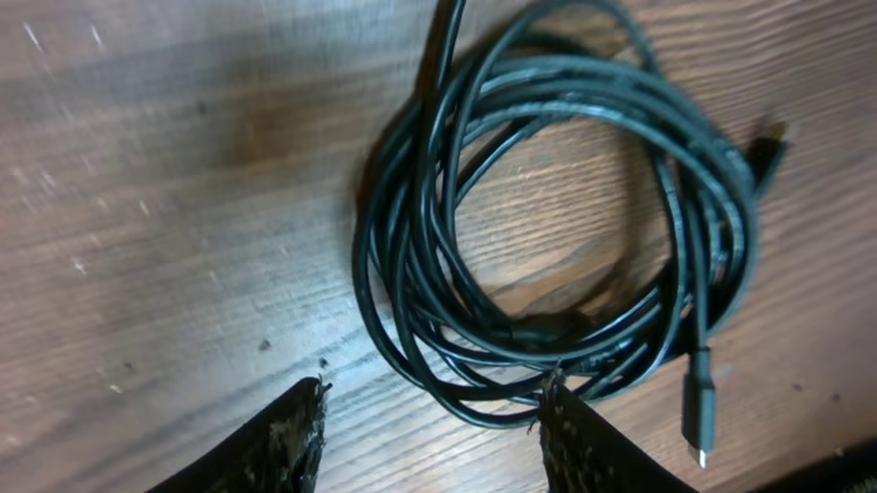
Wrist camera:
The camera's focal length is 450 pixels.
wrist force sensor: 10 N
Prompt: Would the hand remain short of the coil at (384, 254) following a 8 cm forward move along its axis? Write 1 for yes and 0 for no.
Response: 0

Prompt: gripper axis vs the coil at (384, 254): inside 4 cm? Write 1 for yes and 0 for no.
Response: 1

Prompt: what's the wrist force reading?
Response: 10 N

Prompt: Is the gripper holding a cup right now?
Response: No, no cup in the gripper.

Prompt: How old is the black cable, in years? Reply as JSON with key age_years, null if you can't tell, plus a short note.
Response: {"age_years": null, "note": "can't tell the cable's age from a photo"}

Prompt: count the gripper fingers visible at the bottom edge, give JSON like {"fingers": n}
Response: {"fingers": 2}

